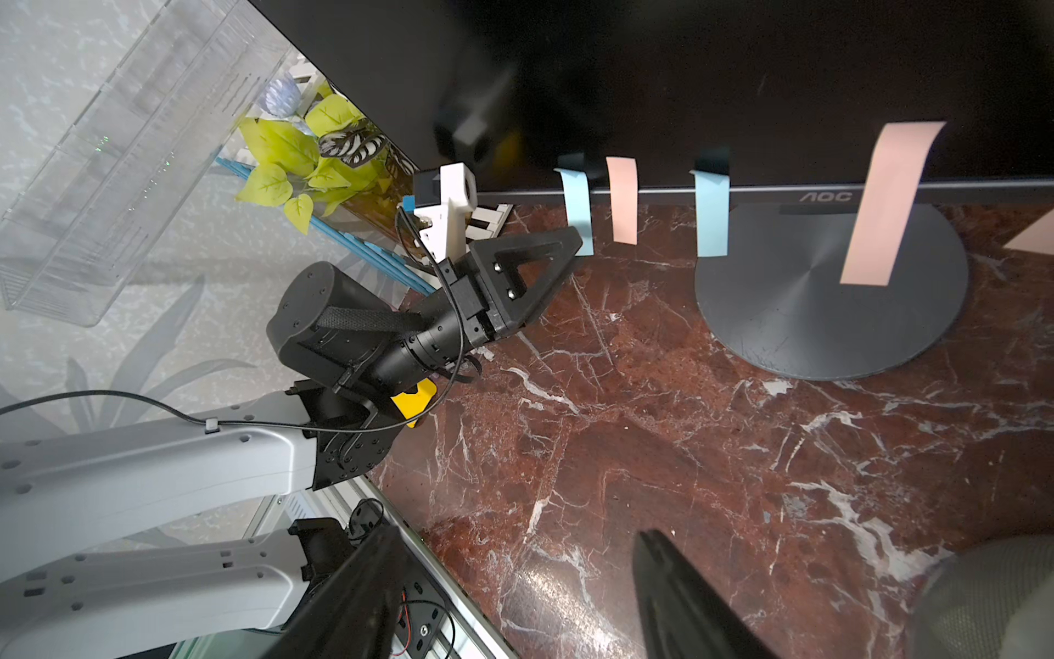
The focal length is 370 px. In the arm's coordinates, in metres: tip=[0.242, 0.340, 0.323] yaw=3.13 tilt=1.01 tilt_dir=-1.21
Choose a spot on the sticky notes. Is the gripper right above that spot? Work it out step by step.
Sticky notes: at (621, 206)
Going straight down, the gripper lands at: (690, 528)
Offset right in the image: about 0.014 m, ignoring height (the point only appears left of the landing spot because of the viewpoint)
Offset up in the image: about 0.204 m
Image right, in the arm's axes = (cos(yaw), sin(yaw)) = (cos(3.13), sin(3.13)) = (-1.000, 0.012)
Image up, in the arm's axes = (-sin(yaw), cos(yaw)) = (-0.012, -1.000)
Move = offset right * image right + offset up * image up = 0.014 * (-1.000, 0.012) + 0.204 * (-0.012, -1.000) = (-0.016, -0.204) m
Target = tip + move = (0.242, 0.340) + (-0.016, -0.204) = (0.226, 0.136) m
Distance to move = sqrt((-0.016)^2 + (-0.204)^2) = 0.205 m
Lined up (within 0.02 m)? 0.205 >= 0.02, so no
